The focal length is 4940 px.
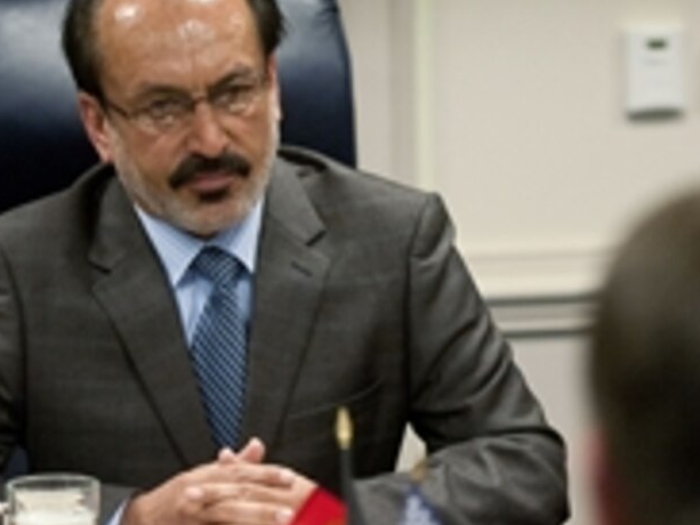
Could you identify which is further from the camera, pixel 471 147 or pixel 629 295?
pixel 471 147

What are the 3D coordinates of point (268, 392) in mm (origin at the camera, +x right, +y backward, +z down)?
(-92, -5609, 147)

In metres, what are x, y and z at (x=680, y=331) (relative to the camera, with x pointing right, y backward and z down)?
(0.14, -2.05, 0.03)

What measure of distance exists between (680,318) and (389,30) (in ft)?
19.3

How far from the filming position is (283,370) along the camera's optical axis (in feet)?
18.5

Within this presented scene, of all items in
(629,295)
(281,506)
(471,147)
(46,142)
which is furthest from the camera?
(471,147)

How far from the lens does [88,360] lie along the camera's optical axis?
5666 millimetres

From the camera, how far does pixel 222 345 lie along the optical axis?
5.66 meters

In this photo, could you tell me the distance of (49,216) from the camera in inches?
230

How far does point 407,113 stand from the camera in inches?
314

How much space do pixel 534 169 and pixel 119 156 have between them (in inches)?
96.4

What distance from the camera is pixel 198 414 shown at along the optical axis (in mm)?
5594

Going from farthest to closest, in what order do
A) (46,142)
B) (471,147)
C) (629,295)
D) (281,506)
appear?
(471,147), (46,142), (281,506), (629,295)

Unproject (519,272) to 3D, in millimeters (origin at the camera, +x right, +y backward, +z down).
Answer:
(279, -8150, 16)

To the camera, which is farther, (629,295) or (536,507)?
(536,507)

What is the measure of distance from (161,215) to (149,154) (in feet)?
0.27

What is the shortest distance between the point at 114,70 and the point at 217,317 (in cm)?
31

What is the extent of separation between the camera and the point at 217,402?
565 centimetres

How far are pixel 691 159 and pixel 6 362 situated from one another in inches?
107

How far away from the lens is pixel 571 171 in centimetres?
815

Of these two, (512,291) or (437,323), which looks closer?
(437,323)

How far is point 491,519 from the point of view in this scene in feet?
17.0

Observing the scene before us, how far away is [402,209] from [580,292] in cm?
233
